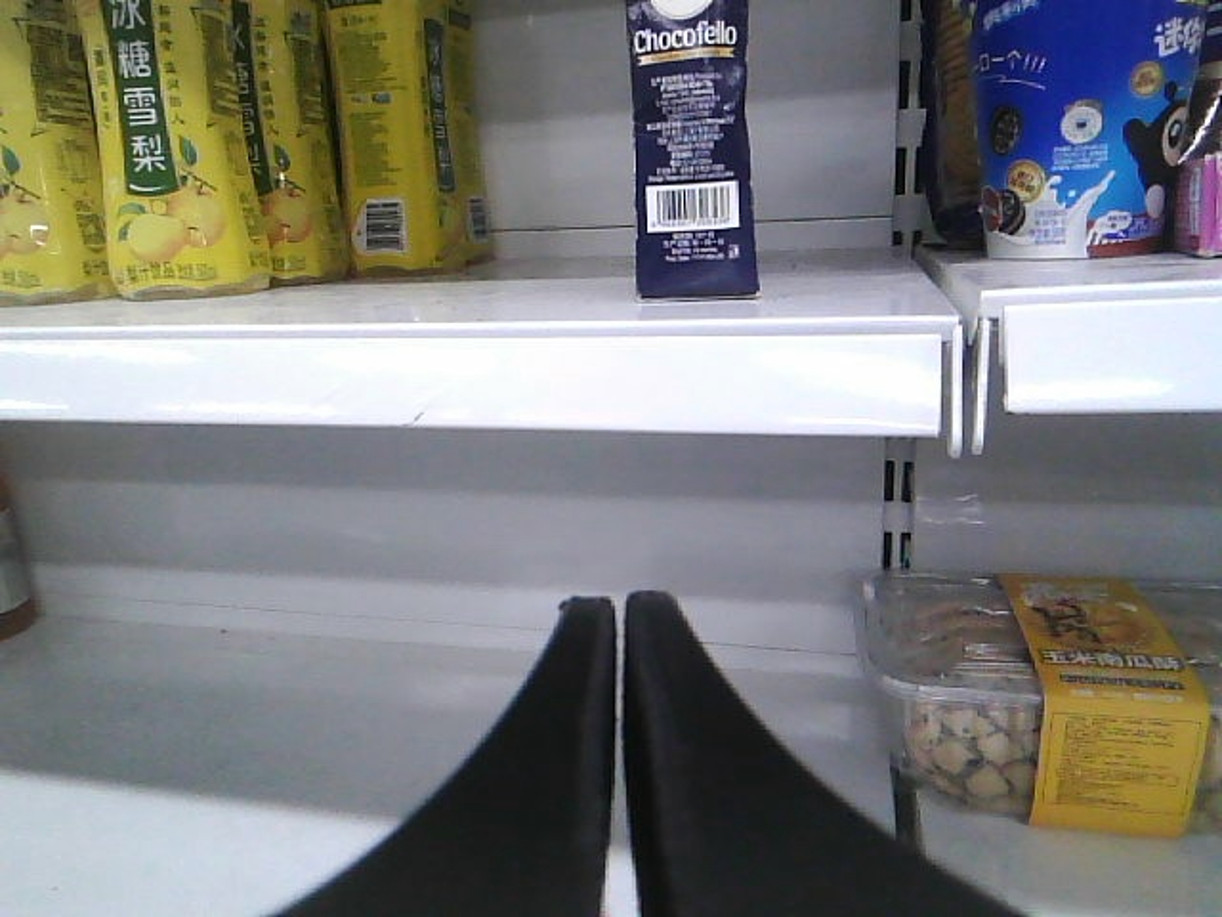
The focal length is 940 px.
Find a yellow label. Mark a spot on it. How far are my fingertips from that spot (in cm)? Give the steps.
Where the fingertips would meet: at (610, 663), depth ≈ 12.0 cm
Yellow label: at (1127, 702), depth ≈ 44.8 cm
Ahead = object depth − fingertip depth = 44.8 − 12.0 = 32.8 cm
Right of the fingertips ≈ 24.4 cm
Down from the fingertips ≈ 9.9 cm
Distance = √(ahead² + right² + down²) = √(32.8² + 24.4² + 9.9²) = 42.1 cm
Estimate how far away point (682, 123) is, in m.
0.31
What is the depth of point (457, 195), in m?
0.56
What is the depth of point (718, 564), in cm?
66.4
